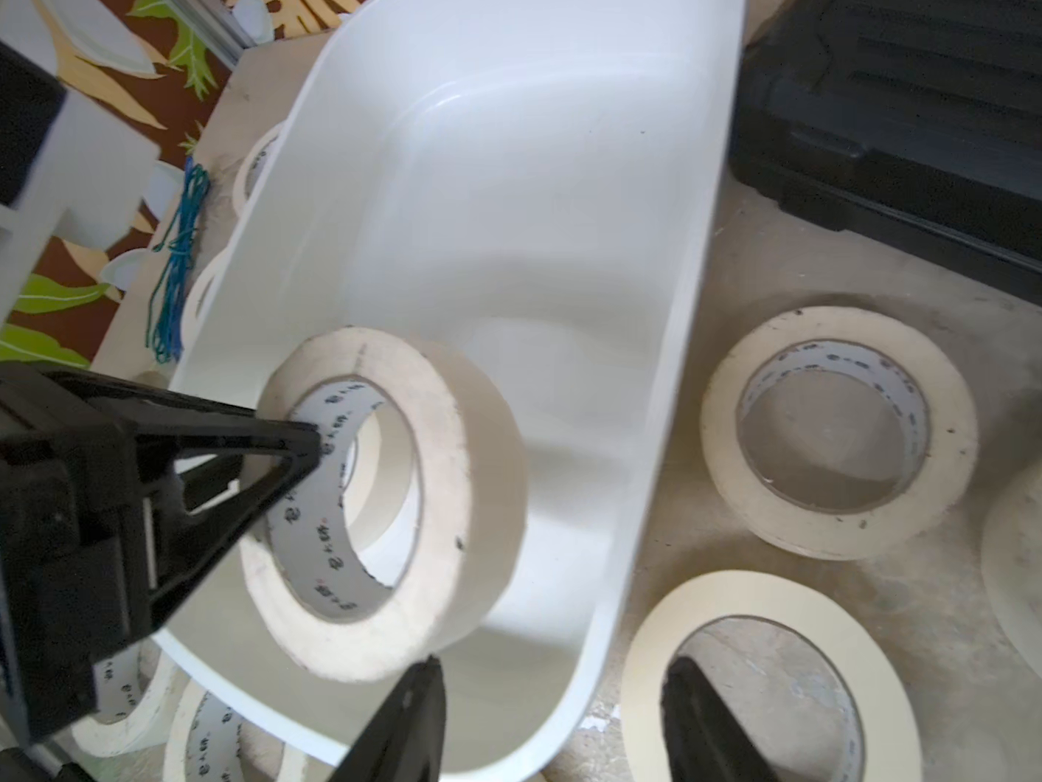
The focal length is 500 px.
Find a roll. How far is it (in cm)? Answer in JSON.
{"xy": [852, 342], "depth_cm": 24.3}
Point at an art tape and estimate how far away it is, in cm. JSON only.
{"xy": [355, 628], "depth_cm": 16.8}
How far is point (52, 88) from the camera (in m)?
0.111
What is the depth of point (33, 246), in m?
0.115
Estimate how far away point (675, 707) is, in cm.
8.7
